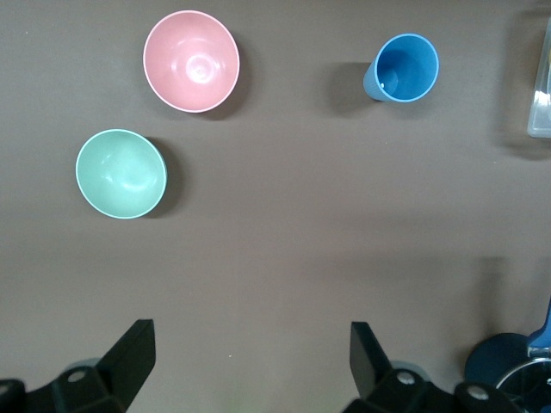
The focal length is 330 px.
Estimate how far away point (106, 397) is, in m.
0.091
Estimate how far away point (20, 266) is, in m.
0.580
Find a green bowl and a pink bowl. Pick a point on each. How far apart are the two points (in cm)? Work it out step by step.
Green bowl: pixel (121, 169), depth ≈ 53.8 cm
Pink bowl: pixel (190, 51), depth ≈ 50.1 cm
Gap across the image ≈ 21.3 cm
Depth gap = 53.8 - 50.1 = 3.7 cm
Distance = sqrt(gap across the image^2 + depth gap^2) = sqrt(21.3^2 + 3.7^2) = 21.6 cm
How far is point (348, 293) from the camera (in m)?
0.600
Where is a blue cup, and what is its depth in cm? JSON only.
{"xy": [402, 73], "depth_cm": 50.5}
